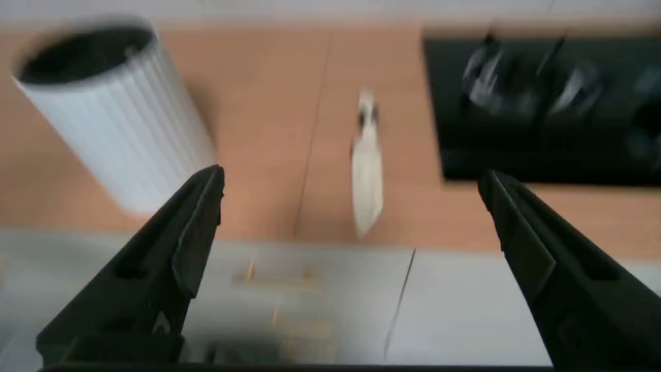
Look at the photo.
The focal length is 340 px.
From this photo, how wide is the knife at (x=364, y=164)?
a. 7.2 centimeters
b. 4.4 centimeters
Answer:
b
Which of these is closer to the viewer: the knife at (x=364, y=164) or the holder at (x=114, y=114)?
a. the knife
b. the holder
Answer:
b
